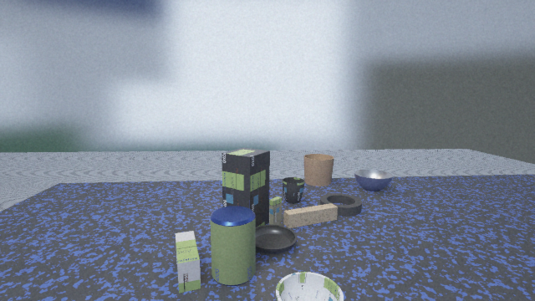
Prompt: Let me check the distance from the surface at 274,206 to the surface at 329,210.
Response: About 14.5 cm

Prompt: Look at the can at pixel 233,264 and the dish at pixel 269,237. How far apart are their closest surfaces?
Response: About 3.0 cm

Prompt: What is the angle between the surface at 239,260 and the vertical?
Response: About 0 deg

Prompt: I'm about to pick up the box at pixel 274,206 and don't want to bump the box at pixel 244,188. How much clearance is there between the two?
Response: About 1.4 cm

